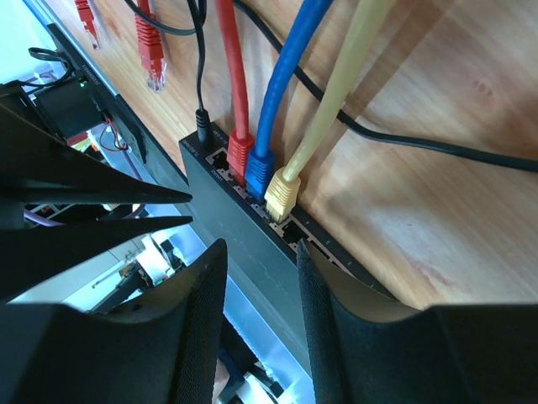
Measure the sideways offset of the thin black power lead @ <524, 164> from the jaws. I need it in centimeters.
5.9 to the right
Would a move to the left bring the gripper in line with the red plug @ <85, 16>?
Yes.
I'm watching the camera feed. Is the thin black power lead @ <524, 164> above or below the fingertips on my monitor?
Above.
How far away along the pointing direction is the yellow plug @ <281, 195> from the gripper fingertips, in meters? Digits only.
0.015
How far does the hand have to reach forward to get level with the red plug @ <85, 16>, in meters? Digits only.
0.188
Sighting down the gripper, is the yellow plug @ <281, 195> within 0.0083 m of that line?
No.
